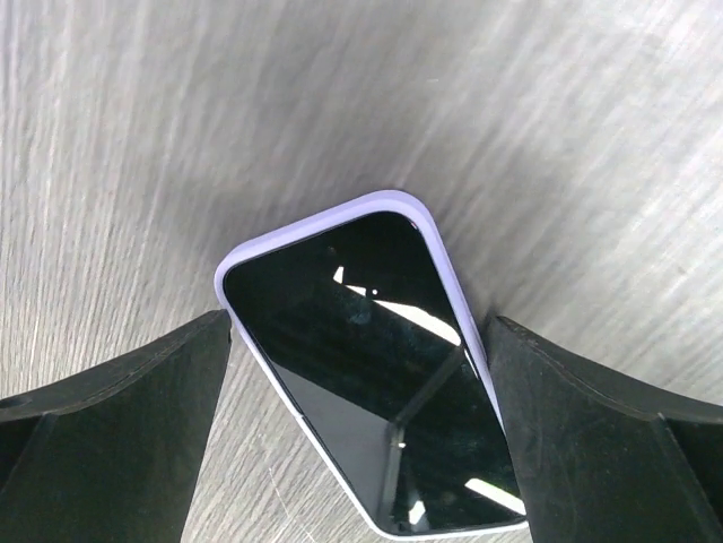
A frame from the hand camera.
[request] Find how much deeper the point at (288, 497) is than the point at (196, 433) in this image.
[A] 18 cm
[B] 9 cm
[reply] B
[request] the depth at the point at (627, 449)?
[A] 10 cm
[B] 15 cm
[C] 22 cm
[D] 7 cm
[reply] D
[request] closer one? the point at (243, 524) / the phone seen at (373, 386)
[A] the point at (243, 524)
[B] the phone seen at (373, 386)
[reply] B
[request] Of the two, the point at (584, 119) and the point at (323, 397), which is closest to the camera?
[A] the point at (584, 119)
[B] the point at (323, 397)
[reply] A
[request] Need depth of the point at (233, 42) from the camera.
[A] 18 cm
[B] 8 cm
[C] 12 cm
[reply] C
